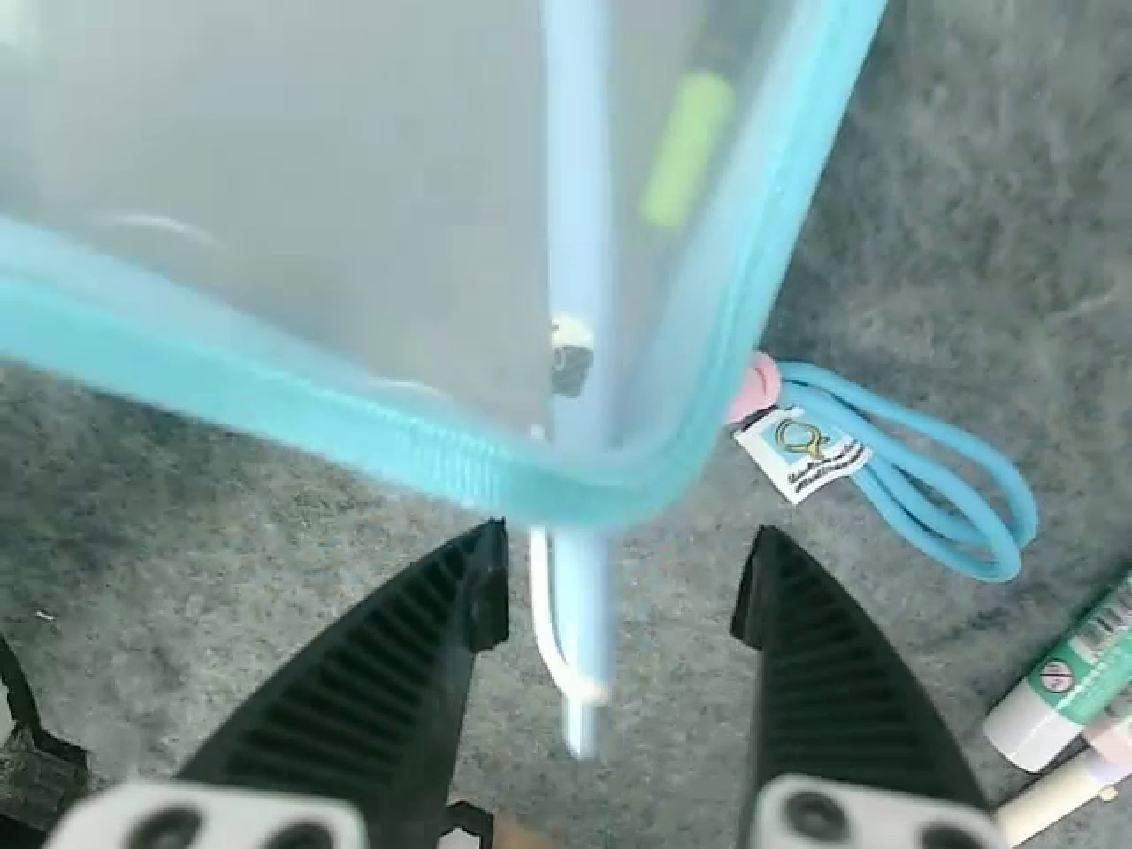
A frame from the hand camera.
**After the wrist spins the camera 180 degrees about its viewing axis, where does the white tag at (800,451) appear, left or right?**
Left

**Where should a robot be, left or right of the white tag at (800,451), to push it away from the side edge of the picture it's nearest?**
Right

